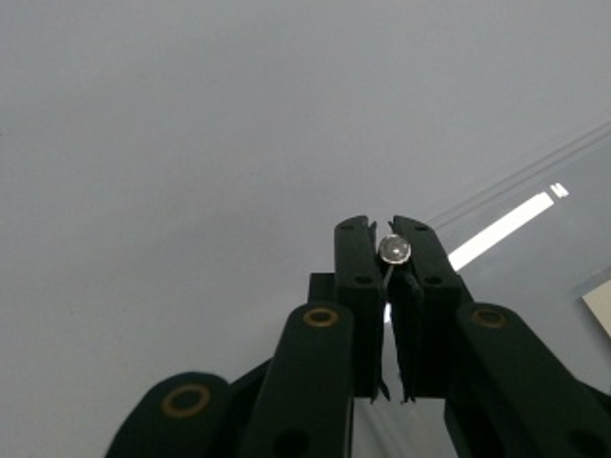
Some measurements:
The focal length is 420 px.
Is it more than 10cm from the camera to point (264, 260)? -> Yes.
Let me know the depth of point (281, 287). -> In camera coordinates, point (281, 287) has a depth of 14.4cm.
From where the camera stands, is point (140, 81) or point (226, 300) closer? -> For point (140, 81) versus point (226, 300), closer to the camera is point (226, 300).
